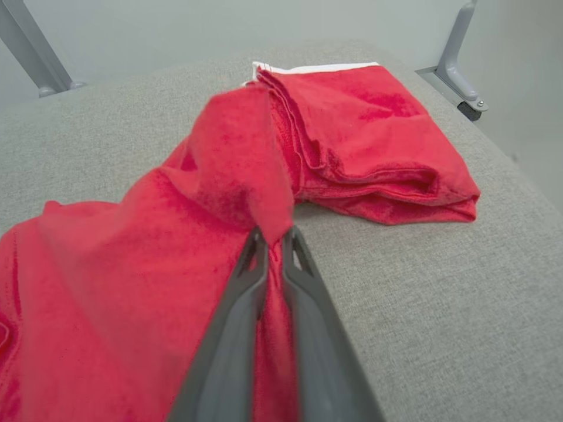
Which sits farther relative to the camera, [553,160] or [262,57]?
[553,160]

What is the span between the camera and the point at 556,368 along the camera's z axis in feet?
0.543

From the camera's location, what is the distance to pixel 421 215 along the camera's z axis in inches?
8.40

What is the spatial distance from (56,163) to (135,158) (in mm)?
74

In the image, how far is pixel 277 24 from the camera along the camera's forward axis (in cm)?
61.8

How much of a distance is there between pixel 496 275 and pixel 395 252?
0.215 ft

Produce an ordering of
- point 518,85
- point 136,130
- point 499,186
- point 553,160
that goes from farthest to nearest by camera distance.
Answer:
1. point 518,85
2. point 553,160
3. point 136,130
4. point 499,186

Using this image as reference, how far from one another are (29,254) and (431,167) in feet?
0.826

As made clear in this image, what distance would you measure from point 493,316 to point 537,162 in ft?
2.849

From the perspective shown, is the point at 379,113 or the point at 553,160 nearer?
the point at 379,113

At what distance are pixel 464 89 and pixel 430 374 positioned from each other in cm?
95.1

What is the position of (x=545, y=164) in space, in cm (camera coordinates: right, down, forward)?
(71.8, -12.7, 80.3)

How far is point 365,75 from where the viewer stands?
280 millimetres

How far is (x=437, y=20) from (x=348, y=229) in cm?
81.8

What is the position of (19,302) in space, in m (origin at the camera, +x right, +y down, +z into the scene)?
(-0.150, 0.053, 0.152)

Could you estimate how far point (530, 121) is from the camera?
907 millimetres

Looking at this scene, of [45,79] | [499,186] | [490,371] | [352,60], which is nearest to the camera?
[490,371]

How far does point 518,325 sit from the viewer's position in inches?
7.01

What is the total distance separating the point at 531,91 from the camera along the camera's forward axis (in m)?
0.979

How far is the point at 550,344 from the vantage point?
17.2 centimetres

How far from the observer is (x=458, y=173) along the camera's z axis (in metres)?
0.203

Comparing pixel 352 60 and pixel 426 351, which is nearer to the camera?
pixel 426 351

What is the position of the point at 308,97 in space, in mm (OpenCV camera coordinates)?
(19, -83, 211)
